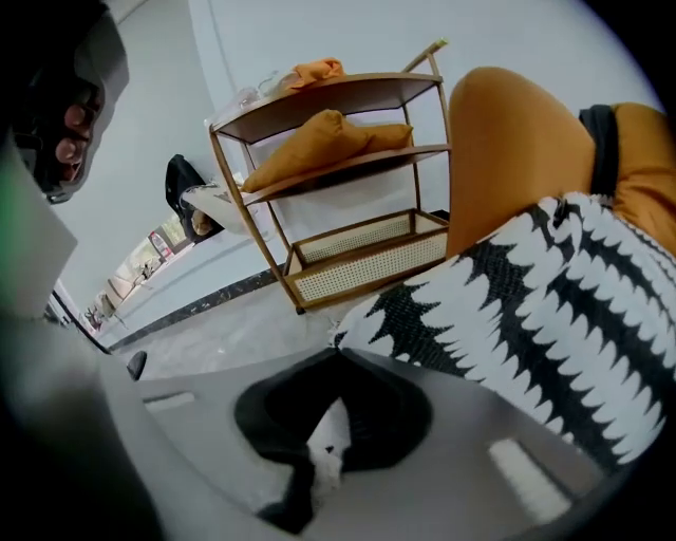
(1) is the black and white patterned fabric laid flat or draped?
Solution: It's draped loosely, with some bunching near the top.
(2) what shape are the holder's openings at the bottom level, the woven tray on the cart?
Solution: roughly rectangular
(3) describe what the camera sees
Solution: A tilted indoor view with a tiered cart holding orange fabric items, an orange upholstered seat with a black and white patterned cloth on it, and gripper parts in the foreground.
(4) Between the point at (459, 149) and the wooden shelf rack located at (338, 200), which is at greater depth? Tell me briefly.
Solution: the wooden shelf rack located at (338, 200)
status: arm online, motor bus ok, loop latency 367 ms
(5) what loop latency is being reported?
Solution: Loop latency is reported as 367 ms.
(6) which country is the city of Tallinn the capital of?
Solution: Estonia
